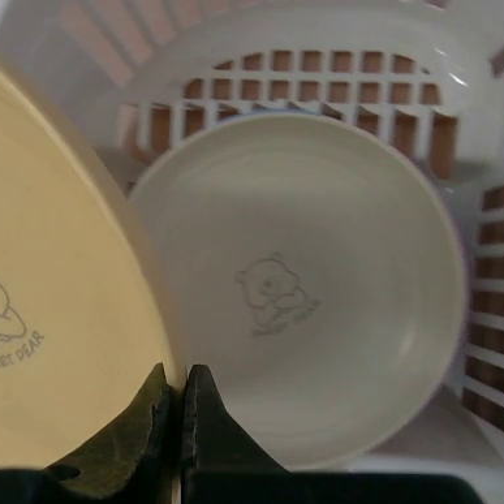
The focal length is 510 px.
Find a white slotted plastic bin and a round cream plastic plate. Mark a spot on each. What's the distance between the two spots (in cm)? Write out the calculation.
White slotted plastic bin: pixel (486, 90), depth: about 34.1 cm
Round cream plastic plate: pixel (308, 244), depth: about 31.8 cm
Offset in the image plane: about 16.5 cm
Depth offset = 34.1 - 31.8 = 2.3 cm
Straight-line distance = sqrt(offset in the image plane^2 + depth offset^2) = sqrt(16.5^2 + 2.3^2) = 16.7 cm
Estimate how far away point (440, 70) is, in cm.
36.4
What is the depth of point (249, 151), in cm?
30.6
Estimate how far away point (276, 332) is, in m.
0.33
